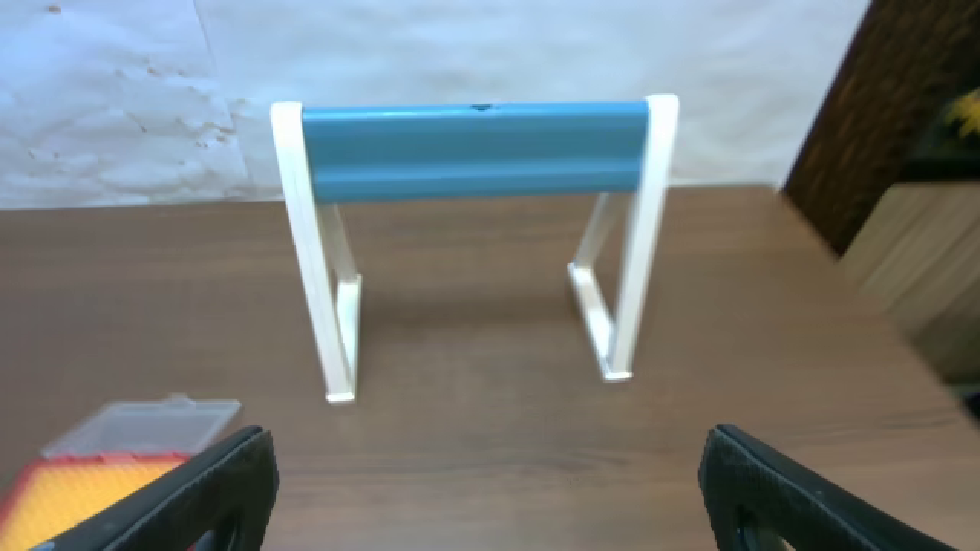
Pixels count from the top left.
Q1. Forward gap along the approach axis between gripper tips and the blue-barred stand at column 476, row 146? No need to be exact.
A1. 31 cm

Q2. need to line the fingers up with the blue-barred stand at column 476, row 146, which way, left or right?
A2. left

